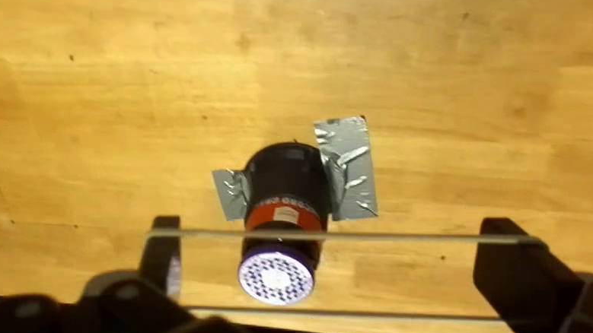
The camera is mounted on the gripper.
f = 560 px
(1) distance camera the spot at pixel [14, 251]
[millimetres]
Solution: approximately 703 millimetres
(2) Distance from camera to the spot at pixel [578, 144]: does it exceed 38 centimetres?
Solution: yes
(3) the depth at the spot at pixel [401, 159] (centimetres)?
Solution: approximately 56.1 centimetres
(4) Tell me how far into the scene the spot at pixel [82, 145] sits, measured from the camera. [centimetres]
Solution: approximately 59.0 centimetres
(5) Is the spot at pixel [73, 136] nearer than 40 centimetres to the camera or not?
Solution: no
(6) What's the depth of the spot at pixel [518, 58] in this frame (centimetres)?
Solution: approximately 48.8 centimetres
